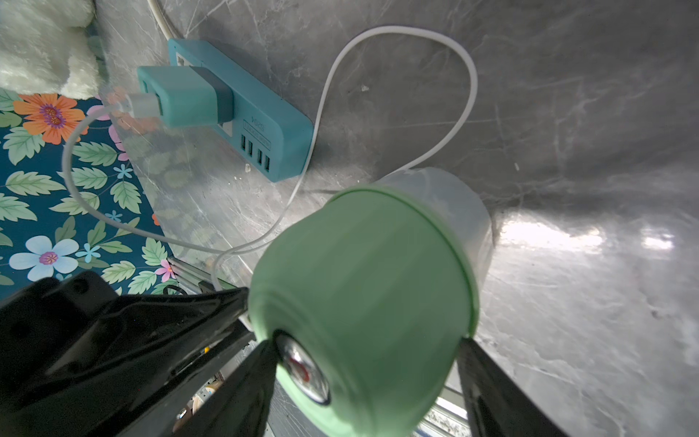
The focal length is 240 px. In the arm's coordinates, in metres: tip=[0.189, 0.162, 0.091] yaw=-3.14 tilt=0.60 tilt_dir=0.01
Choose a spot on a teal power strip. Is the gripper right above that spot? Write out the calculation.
Teal power strip: at (268, 132)
Going straight down, the gripper lands at: (362, 352)
Offset right in the image ≈ -0.123 m
Offset up in the image ≈ 0.057 m
Image right, in the arm's axes = (cos(yaw), sin(yaw)) = (cos(-3.14), sin(-3.14)) = (-1.000, -0.002)
Image up, in the arm's axes = (-sin(yaw), cos(yaw)) = (0.002, -1.000)
Move = offset right * image right + offset up * image up = -0.123 * (-1.000, -0.002) + 0.057 * (0.002, -1.000) = (0.123, -0.057) m
New position = tip + move = (0.189, 0.162) + (0.123, -0.057) = (0.312, 0.105) m
Distance to move = sqrt(0.123^2 + (-0.057)^2) = 0.136 m
Lined up (within 0.02 m)? 0.136 >= 0.02, so no
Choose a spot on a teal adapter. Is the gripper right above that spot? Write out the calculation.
Teal adapter: at (207, 93)
Going straight down, the gripper lands at: (362, 352)
Offset right in the image ≈ -0.165 m
Offset up in the image ≈ 0.080 m
Image right, in the arm's axes = (cos(yaw), sin(yaw)) = (cos(-3.14), sin(-3.14)) = (-1.000, -0.002)
Image up, in the arm's axes = (-sin(yaw), cos(yaw)) = (0.002, -1.000)
Move = offset right * image right + offset up * image up = -0.165 * (-1.000, -0.002) + 0.080 * (0.002, -1.000) = (0.165, -0.080) m
New position = tip + move = (0.189, 0.162) + (0.165, -0.080) = (0.354, 0.082) m
Distance to move = sqrt(0.165^2 + (-0.080)^2) = 0.183 m
Lined up (within 0.02 m)? 0.183 >= 0.02, so no
